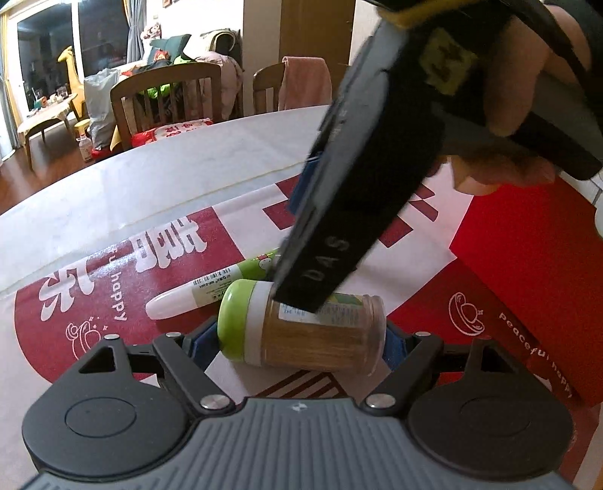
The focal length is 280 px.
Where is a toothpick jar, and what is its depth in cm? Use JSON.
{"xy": [305, 328], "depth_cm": 12.1}
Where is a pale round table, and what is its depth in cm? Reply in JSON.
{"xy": [170, 170], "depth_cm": 29.6}
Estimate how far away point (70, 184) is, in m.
0.278
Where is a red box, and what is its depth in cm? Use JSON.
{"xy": [528, 271], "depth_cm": 15.2}
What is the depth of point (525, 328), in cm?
16.2
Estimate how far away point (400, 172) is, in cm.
6.0
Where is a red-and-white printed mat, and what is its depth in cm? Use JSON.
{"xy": [113, 302], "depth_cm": 17.0}
